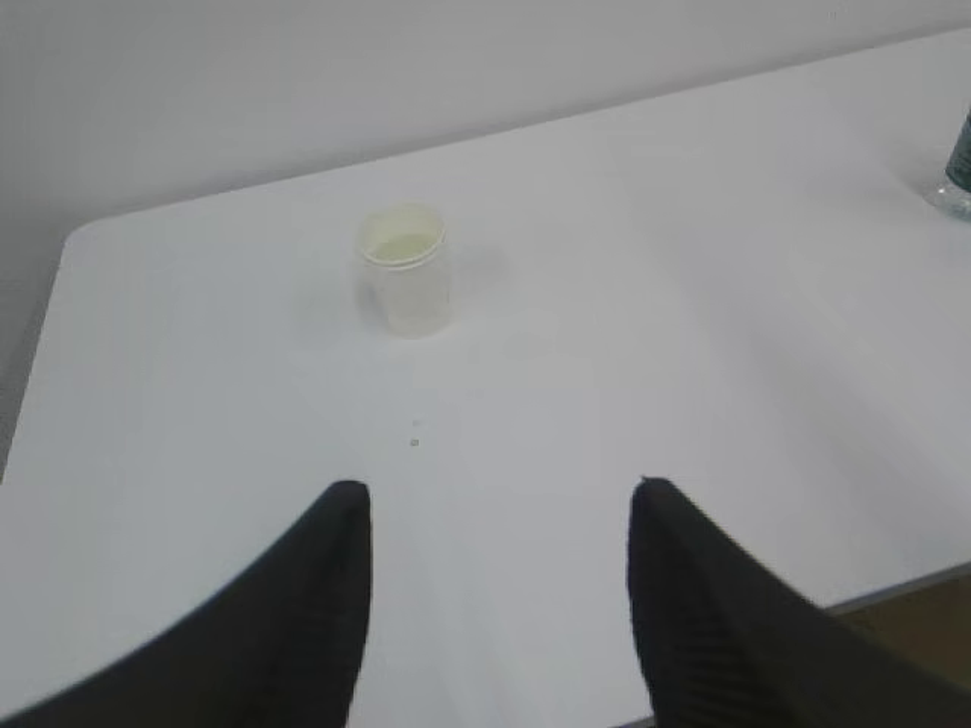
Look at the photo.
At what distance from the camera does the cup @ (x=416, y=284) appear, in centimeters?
54.0 centimeters

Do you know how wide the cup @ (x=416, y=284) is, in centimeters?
5.9 centimeters

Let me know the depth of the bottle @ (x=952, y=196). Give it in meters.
0.620 meters

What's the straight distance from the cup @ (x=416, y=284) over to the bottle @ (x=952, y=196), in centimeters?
44.8 centimeters

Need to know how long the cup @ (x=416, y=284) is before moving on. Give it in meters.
0.101 meters

